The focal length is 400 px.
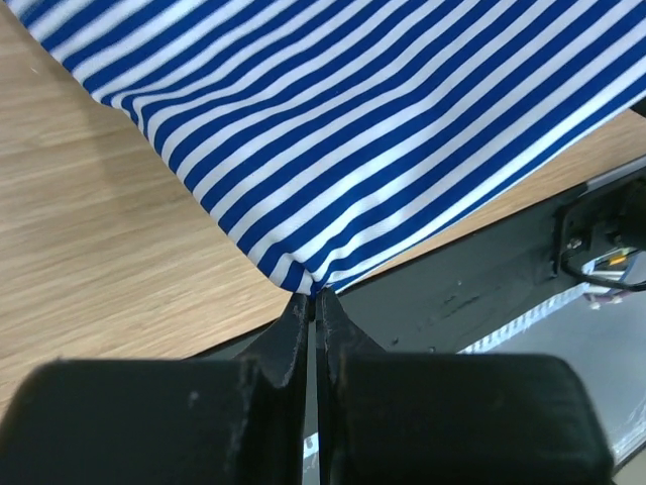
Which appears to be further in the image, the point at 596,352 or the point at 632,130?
the point at 596,352

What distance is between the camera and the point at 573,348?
0.453 metres

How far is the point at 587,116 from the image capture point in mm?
140

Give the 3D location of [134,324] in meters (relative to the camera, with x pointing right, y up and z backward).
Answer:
(-0.099, -0.042, -0.206)

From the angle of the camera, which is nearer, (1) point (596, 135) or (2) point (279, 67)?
(2) point (279, 67)

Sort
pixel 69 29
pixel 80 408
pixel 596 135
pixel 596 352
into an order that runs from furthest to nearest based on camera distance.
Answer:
pixel 596 352, pixel 596 135, pixel 69 29, pixel 80 408

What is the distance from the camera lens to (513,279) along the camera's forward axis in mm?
344

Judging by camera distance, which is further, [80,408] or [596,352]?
[596,352]

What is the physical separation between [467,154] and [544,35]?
5.2 cm

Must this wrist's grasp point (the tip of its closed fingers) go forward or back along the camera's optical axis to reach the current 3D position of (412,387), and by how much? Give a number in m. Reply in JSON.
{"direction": "back", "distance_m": 0.117}

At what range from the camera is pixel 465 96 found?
0.150 meters

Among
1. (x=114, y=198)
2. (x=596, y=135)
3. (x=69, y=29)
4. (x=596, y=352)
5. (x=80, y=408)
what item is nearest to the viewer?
(x=80, y=408)

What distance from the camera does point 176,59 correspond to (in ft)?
0.500

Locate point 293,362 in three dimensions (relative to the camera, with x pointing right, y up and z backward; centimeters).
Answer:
(-0.6, -2.3, -7.7)

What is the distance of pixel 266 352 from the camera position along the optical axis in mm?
84

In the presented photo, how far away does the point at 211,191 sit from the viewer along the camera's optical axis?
0.137m

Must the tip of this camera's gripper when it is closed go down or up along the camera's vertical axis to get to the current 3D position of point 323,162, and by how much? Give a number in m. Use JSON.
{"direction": "up", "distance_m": 0.047}

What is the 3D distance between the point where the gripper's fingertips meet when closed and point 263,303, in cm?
9.6

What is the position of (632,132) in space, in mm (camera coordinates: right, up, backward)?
(278, 101, -353)

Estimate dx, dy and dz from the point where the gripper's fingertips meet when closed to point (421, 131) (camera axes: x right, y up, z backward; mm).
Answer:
(40, 61, -1)

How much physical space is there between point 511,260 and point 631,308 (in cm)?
28.5

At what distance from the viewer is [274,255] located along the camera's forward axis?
0.134m

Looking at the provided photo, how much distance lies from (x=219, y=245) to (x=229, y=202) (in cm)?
8.1

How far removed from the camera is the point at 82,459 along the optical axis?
0.094 feet

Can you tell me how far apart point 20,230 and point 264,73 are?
12.4 centimetres

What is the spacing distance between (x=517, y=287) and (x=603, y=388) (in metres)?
0.329

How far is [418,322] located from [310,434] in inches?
9.29
